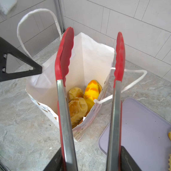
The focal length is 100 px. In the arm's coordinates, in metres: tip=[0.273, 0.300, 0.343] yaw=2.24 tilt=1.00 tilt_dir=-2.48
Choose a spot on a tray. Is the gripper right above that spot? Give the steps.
Tray: at (138, 122)
Where the gripper would land: (89, 156)
Error right in the picture ≈ 0.216 m
Error up in the picture ≈ 0.118 m
Picture right, in the arm's axes = (cos(yaw), sin(yaw)) = (cos(2.24), sin(2.24)) = (-0.620, 0.784)
Picture up, in the arm's axes = (-sin(yaw), cos(yaw)) = (-0.784, -0.620)
Move = error right × picture right + error up × picture up = 0.216 × (-0.620, 0.784) + 0.118 × (-0.784, -0.620) = (-0.226, 0.096) m
Goal = tip + move = (0.273, 0.300) + (-0.226, 0.096) = (0.047, 0.396) m
Length of the move = √((-0.226)² + 0.096²) = 0.246 m
Lined up (within 0.02 m)? 0.246 ≥ 0.02, so no
